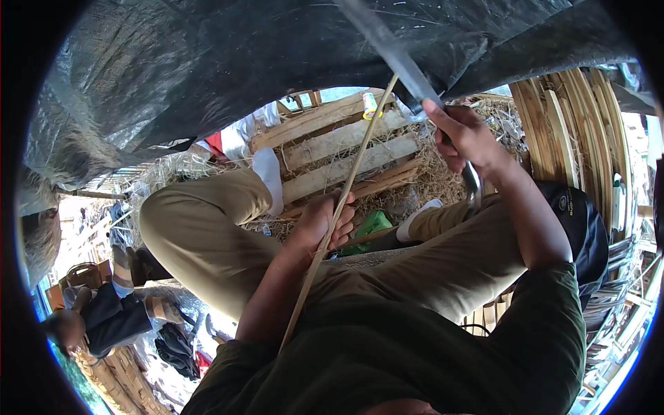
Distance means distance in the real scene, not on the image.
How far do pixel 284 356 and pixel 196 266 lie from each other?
207 millimetres

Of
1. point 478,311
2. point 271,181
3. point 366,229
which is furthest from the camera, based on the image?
point 366,229

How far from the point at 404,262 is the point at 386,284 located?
0.204 ft

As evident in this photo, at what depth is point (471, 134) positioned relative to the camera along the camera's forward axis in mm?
220

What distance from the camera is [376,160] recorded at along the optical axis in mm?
784

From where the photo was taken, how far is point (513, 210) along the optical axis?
253 millimetres

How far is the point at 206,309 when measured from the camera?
57.4cm

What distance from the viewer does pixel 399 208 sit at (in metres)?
1.09

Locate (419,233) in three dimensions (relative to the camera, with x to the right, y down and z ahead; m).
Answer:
(0.233, 0.087, 0.642)

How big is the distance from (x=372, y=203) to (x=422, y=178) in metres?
0.32

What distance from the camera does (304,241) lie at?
0.995 feet

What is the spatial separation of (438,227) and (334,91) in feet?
3.67

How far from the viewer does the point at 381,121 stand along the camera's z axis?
79.1cm

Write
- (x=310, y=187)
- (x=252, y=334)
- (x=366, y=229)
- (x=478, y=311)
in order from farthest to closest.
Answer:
(x=366, y=229), (x=310, y=187), (x=478, y=311), (x=252, y=334)

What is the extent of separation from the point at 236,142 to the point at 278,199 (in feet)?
0.97

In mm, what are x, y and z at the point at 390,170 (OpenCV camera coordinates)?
(179, -140, 842)

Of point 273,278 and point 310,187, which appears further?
point 310,187

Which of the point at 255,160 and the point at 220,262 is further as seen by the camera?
the point at 255,160

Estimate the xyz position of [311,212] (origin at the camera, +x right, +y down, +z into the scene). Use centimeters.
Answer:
(-5.1, 1.0, 31.5)

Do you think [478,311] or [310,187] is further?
[310,187]

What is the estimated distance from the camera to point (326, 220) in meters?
0.31

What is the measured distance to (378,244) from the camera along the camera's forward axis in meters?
0.96

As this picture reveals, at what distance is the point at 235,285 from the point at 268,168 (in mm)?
506
